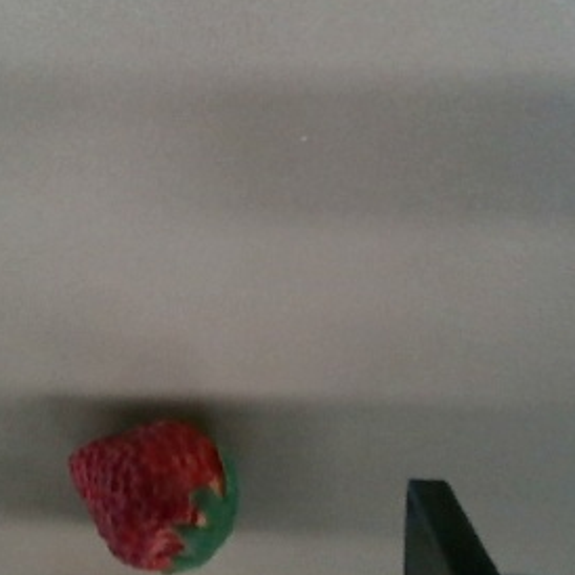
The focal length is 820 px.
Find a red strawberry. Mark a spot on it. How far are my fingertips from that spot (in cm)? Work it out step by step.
Where the fingertips would meet: pixel (174, 494), depth: about 16.4 cm
Red strawberry: pixel (154, 483), depth: about 17.5 cm
Ahead = object depth - fingertip depth = 17.5 - 16.4 = 1.1 cm
Right of the fingertips: about -0.5 cm
Down from the fingertips: about 0.2 cm
Total distance = sqrt(ahead^2 + right^2 + down^2) = sqrt(1.1^2 + (-0.5)^2 + 0.2^2) = 1.2 cm
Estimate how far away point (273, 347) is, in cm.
18.5
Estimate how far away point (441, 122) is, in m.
0.17
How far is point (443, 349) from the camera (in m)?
0.18
